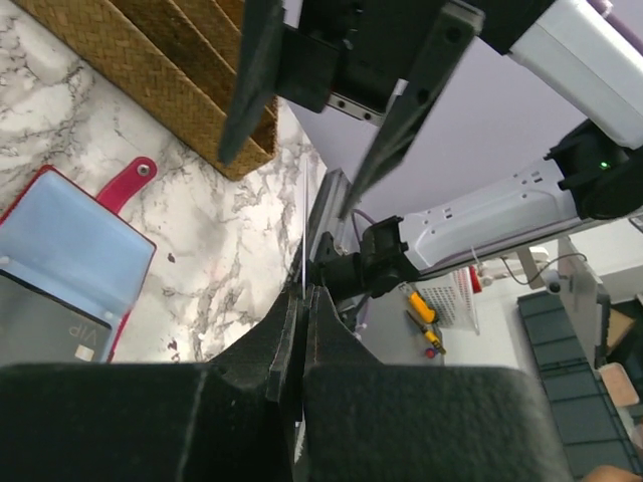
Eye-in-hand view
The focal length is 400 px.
Left or right of the gripper: the wicker tray at (146,44)?
left
how far till the fingertips are even with the grey credit card
Use inches. Number only.
1.3
lateral offset of the grey credit card from the gripper fingers in inches? Number only. Use signs: + is right.
-6.5
Looking down the gripper's axis, how far ahead of the tips is the wicker tray at (146,44) in inches? Number only.
10.4
